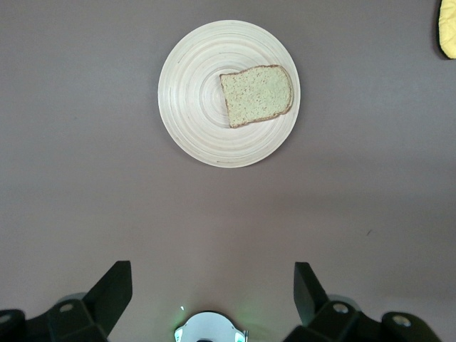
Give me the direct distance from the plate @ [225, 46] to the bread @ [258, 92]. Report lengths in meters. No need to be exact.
0.12
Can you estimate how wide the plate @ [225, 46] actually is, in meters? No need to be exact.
0.30
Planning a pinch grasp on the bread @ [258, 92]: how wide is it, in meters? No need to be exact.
0.14
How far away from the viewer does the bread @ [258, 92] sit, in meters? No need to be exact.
0.58
